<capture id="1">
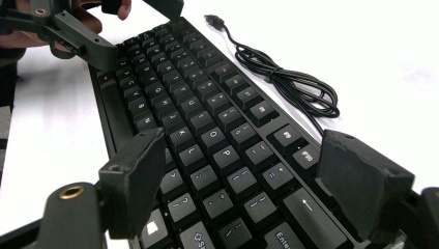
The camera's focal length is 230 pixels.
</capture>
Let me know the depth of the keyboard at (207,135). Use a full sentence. The z-distance from the camera to the keyboard at (207,135) is 15.9 cm.
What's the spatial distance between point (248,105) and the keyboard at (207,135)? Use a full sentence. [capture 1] distance from point (248,105) to the keyboard at (207,135) is roughly 4.0 cm
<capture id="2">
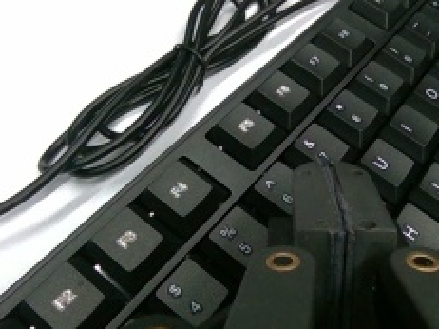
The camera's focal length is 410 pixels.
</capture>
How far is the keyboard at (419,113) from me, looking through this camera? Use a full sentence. The keyboard at (419,113) lies at roughly 13.2 cm from the camera.
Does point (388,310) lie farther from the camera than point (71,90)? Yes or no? No
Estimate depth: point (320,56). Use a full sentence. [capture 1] The distance from the camera to point (320,56) is 22.6 cm.
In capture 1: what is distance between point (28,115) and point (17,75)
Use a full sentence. The distance of point (28,115) from point (17,75) is about 10.0 cm.
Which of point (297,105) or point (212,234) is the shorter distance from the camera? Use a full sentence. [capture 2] In the comparison between point (297,105) and point (212,234), the closer to the camera is point (212,234).
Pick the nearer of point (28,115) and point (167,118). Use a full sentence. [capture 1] Comparing how far point (28,115) and point (167,118) are from the camera, the nearer is point (167,118).
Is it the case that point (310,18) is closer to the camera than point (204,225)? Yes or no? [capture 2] No
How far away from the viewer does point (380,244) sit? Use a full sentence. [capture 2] Looking through the camera, point (380,244) is about 7.2 cm away.
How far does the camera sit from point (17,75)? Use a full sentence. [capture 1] The camera's distance to point (17,75) comes out to 29.3 cm.
